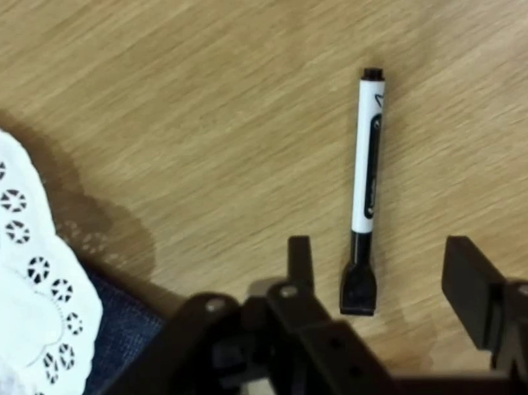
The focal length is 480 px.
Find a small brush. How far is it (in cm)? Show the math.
Position in the image: (363, 195)
Endpoints: (357, 314), (369, 68)
Size in the image = √((369 - 357)² + (314 - 68)²) = 246 px
True size ≈ 11.9 cm
Distance = focal length · true size / size in the image = 480 · 11.9 / 246 = 23.2 cm
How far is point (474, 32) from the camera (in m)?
0.20
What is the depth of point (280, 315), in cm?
11.4
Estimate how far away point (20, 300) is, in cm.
23.7
